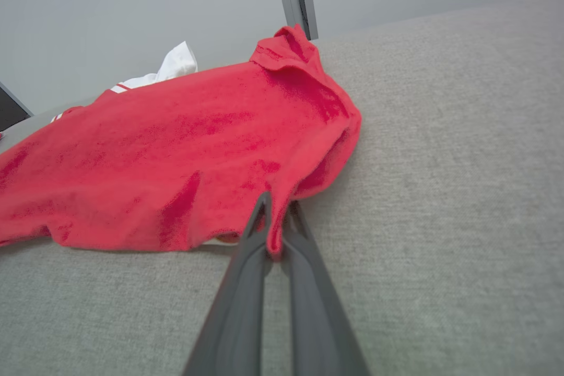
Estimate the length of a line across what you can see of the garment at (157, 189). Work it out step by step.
Actual span ≈ 23.5 cm
Endpoints: (41, 235), (358, 111)
Span in pixels = sqrt((358 - 41)^2 + (235 - 111)^2) = 340 px
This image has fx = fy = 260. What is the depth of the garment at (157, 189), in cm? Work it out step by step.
Distance = focal length * actual span / span in pixels = 260 * 23.5 / 340 = 18.0 cm
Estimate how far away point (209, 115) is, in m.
0.196
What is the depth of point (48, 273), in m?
0.155
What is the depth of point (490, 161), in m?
0.124
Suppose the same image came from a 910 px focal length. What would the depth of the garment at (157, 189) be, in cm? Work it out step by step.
Distance = focal length * actual span / span in pixels = 910 * 23.5 / 340 = 62.9 cm
